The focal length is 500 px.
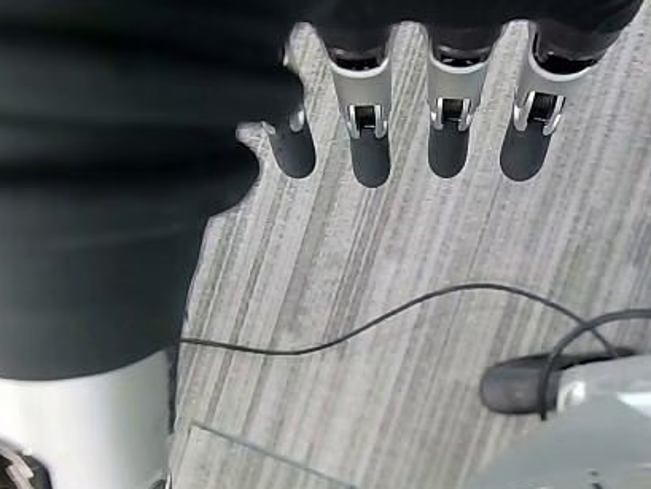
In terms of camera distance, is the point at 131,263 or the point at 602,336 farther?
the point at 602,336

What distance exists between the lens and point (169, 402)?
8.9cm

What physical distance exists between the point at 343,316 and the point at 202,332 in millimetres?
192

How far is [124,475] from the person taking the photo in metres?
0.079

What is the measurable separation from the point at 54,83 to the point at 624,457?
0.710ft

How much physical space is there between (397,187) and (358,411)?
0.283 m

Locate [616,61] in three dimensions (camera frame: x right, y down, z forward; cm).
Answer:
(32.9, -20.6, 57.2)

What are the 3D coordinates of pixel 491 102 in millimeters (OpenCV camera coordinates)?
(195, -166, 599)

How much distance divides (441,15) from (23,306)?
0.074 metres

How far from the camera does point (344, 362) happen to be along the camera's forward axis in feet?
2.021

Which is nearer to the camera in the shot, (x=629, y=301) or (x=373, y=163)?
(x=373, y=163)

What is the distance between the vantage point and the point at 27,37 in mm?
51

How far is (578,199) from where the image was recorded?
1.858ft

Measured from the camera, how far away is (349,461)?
60.7 cm

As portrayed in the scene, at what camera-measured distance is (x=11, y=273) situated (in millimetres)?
60

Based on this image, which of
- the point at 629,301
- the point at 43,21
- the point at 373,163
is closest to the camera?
the point at 43,21

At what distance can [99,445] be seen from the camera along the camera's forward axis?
0.073 m

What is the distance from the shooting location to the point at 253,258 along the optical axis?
656 millimetres

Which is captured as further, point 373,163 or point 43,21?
point 373,163

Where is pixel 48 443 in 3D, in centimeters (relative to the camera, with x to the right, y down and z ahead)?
(-3.9, 2.8, 7.0)

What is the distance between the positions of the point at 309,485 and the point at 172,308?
24.44 inches

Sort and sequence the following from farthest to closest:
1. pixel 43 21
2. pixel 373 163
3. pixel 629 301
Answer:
pixel 629 301 > pixel 373 163 > pixel 43 21

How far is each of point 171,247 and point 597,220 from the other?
59.5cm
